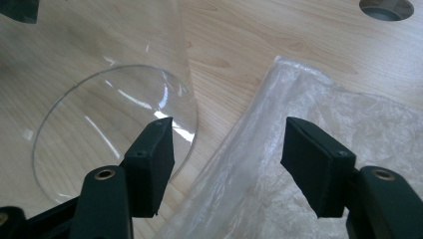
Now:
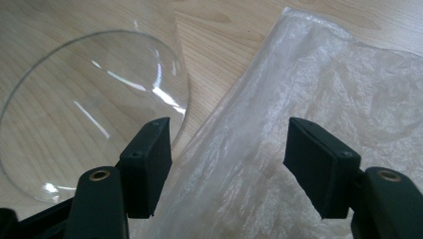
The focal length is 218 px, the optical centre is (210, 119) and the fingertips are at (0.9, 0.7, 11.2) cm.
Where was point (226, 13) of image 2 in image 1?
[226, 59]
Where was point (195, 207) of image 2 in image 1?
[205, 235]
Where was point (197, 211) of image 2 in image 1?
[206, 238]
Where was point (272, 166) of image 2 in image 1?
[270, 197]
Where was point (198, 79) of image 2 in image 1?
[203, 118]
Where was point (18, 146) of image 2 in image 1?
[49, 164]
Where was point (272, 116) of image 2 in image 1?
[268, 152]
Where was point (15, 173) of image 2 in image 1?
[48, 186]
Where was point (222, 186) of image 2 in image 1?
[228, 216]
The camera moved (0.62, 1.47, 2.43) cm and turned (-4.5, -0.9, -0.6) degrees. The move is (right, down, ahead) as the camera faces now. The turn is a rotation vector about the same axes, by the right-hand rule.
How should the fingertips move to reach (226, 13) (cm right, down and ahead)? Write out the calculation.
Match in image 1: (226, 59)
Lens distortion: small
Corrected for the turn = (226, 59) rotated by (4.5, 0.9, 0.6) degrees = (231, 40)
Disparity in y = 40 - 13 = 27 px
Pixels from centre = 40 - 119 = -79 px
Depth = (focal length * move down - pixels from centre * move ahead) / disparity = (218 * 1.47 - (-79) * 2.43) / 27 = (320.46 - (-191.97)) / 27 = 512.43 / 27 = 19.0 cm
Right of the camera = (x - centre x) * depth / focal length = (226 - 210) * 19.0 / 218 = 1.4 cm
Down from the camera = (y - centre y) * depth / focal length = (13 - 119) * 19.0 / 218 = -9.2 cm
Offset = (right, down, depth) - fingertips = (1.4, -9.2, 19.0) - (0.9, 0.7, 11.2) = (0.5, -9.9, 7.8) cm
If I closed now, would that point be between the fingertips? no
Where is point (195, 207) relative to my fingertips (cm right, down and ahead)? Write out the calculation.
Match in image 1: (205, 235)
Lens distortion: small
Corrected for the turn = (205, 235) rotated by (4.5, 0.9, 0.6) degrees = (207, 214)
Disparity in x = 207 - 195 = 12 px
Pixels from centre = 207 - 210 = -3 px
Depth = (focal length * move right - pixels from centre * move ahead) / disparity = (218 * 0.62 - (-3) * 2.43) / 12 = (135.16 - (-7.29)) / 12 = 142.45 / 12 = 11.9 cm
Right of the camera = (x - centre x) * depth / focal length = (195 - 210) * 11.9 / 218 = -0.8 cm
Down from the camera = (y - centre y) * depth / focal length = (207 - 119) * 11.9 / 218 = 4.8 cm
Offset = (right, down, depth) - fingertips = (-0.8, 4.8, 11.9) - (0.9, 0.7, 11.2) = (-1.7, 4.1, 0.7) cm
If I closed now, would that point be between the fingertips? no
